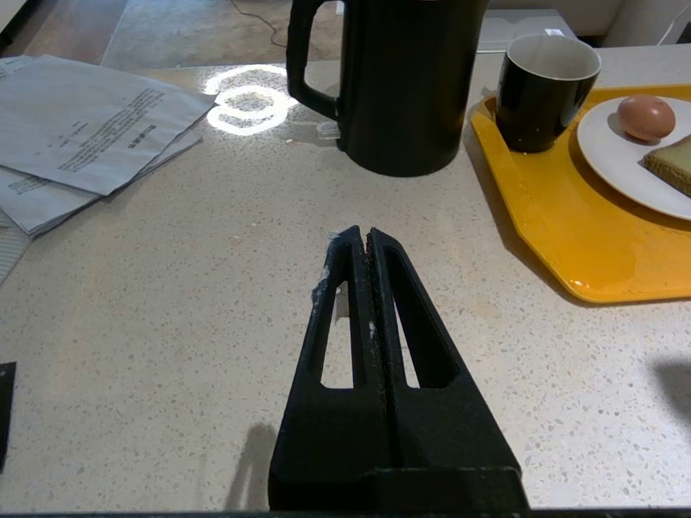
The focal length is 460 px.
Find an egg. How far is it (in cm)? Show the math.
Location: (645, 112)
Opposite edges: (646, 95), (646, 141)
Span in the image = 141 - 95 = 46 px
True span ≈ 4.9 cm
Depth = focal length * true span / span in the image = 460 * 4.9 / 46 = 49.0 cm
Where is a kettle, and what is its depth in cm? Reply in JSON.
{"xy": [395, 110], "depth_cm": 44.2}
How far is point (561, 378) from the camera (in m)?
0.353
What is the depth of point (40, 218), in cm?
45.3
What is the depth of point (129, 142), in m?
0.534
